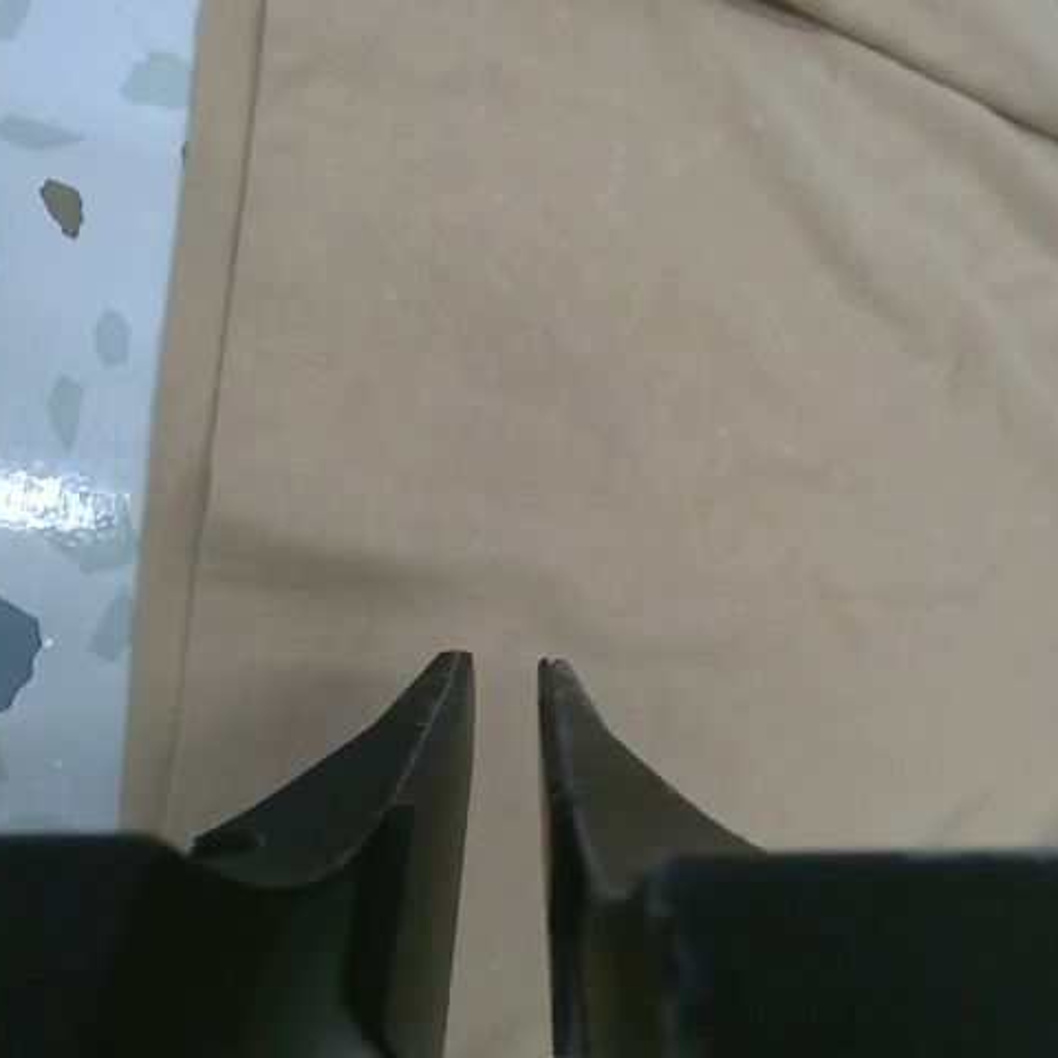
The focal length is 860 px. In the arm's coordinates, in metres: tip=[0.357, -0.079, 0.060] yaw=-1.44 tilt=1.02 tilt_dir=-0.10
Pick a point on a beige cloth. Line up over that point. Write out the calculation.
Beige cloth: pixel (765, 362)
Going straight down, the gripper lands at: (436, 671)
Gap right in the picture ≈ 0.092 m
Gap up in the picture ≈ 0.084 m
Picture right, in the arm's axes = (cos(yaw), sin(yaw)) = (cos(-1.44), sin(-1.44)) = (0.130, -0.991)
Picture up, in the arm's axes = (-sin(yaw), cos(yaw)) = (0.991, 0.130)
Move = gap right × picture right + gap up × picture up = 0.092 × (0.130, -0.991) + 0.084 × (0.991, 0.130) = (0.095, -0.080) m
Target = tip + move = (0.357, -0.079) + (0.095, -0.080) = (0.452, -0.159) m
Length of the move = √(0.095² + (-0.080)²) = 0.124 m
Lined up before the move (within 0.02 m)? 0.124 ≥ 0.02, so no
